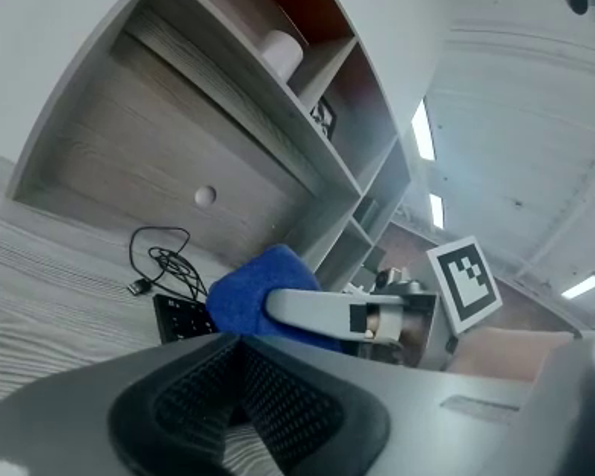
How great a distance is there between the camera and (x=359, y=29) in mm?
557

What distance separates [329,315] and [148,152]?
39.5cm

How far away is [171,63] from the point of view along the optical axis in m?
0.281

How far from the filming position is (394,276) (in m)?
0.222

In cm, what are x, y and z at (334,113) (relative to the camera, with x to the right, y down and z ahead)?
(11.3, -34.0, 59.4)

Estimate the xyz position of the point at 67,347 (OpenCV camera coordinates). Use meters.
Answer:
(-0.146, 0.078, 0.096)

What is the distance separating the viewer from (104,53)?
0.635 ft

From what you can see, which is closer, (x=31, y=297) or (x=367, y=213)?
(x=31, y=297)

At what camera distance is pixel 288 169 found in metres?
0.577

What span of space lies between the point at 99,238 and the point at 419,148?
2999mm

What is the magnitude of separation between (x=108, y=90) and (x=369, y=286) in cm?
304.4

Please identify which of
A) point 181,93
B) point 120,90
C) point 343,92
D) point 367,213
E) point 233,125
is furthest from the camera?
point 367,213

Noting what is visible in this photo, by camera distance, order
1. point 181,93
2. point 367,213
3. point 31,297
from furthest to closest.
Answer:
point 367,213 → point 181,93 → point 31,297

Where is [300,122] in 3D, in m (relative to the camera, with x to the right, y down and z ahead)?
(0.013, -0.215, 0.404)

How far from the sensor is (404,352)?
0.163 meters

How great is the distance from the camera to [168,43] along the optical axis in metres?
0.258

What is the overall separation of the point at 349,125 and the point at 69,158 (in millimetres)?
711

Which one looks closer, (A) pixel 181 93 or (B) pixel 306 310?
(B) pixel 306 310

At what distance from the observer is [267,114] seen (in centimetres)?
44.4

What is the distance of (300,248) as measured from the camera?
0.663m

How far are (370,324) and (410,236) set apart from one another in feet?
20.634

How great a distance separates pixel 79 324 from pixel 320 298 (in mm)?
183

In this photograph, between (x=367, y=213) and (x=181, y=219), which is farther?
(x=367, y=213)
